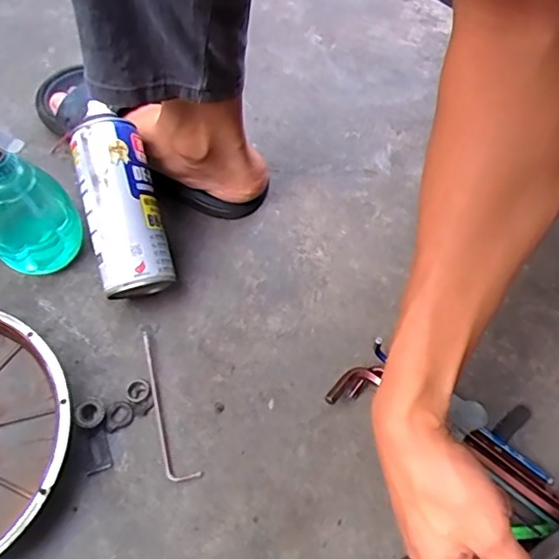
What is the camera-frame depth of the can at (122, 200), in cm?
52.5
